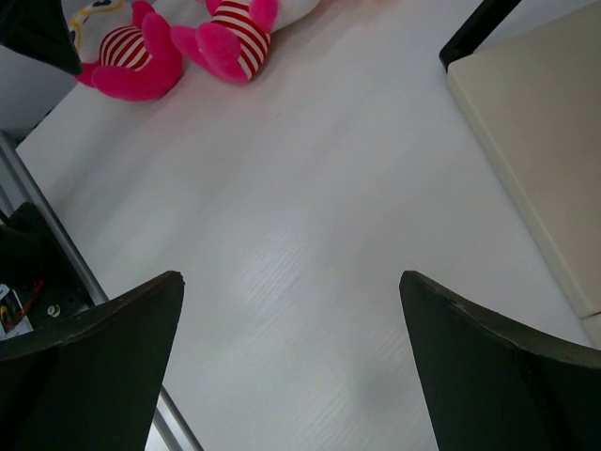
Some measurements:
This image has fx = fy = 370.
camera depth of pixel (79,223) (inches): 17.8
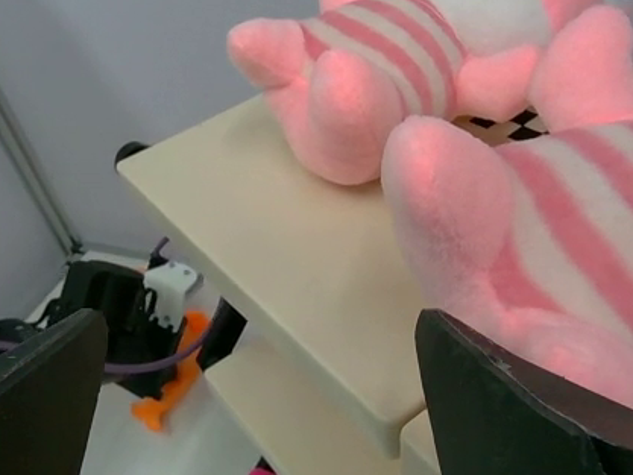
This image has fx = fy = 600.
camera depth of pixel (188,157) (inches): 12.9
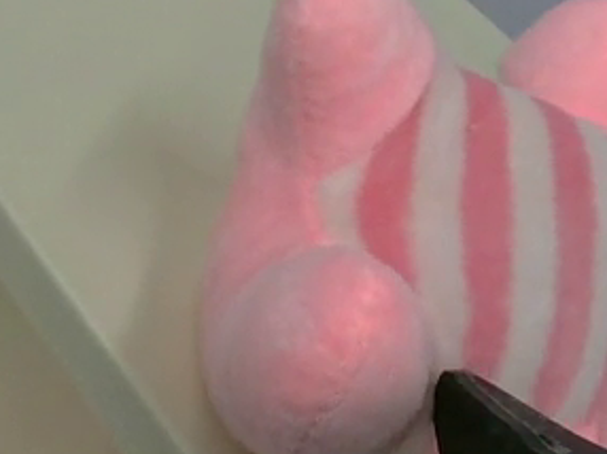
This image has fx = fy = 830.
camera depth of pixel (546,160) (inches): 6.8
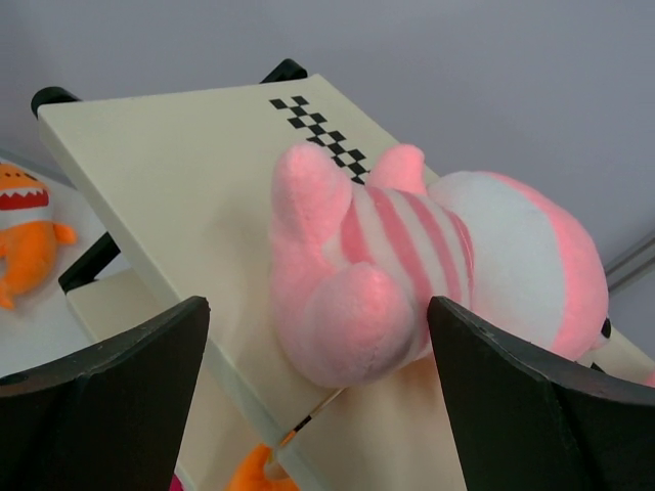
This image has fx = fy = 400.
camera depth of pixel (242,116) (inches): 11.7
